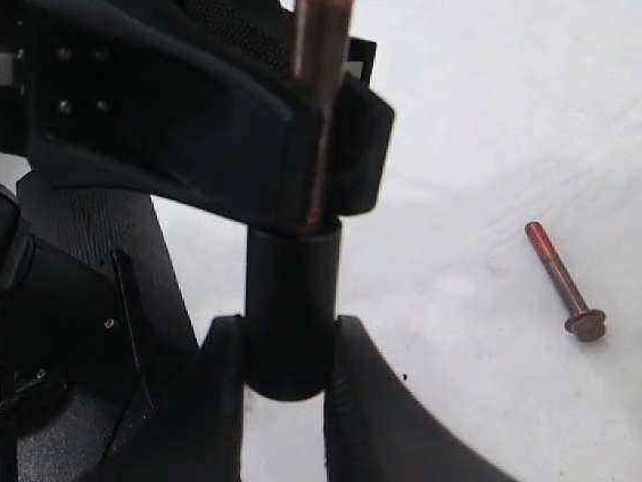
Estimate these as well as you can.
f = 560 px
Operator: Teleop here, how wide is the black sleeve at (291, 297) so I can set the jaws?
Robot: ~1.7 centimeters
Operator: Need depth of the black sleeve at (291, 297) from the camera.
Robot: ~9.9 centimeters
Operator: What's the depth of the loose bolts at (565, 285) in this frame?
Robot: ~30.5 centimeters
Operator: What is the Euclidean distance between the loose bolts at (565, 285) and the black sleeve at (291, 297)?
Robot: ~25.7 centimeters
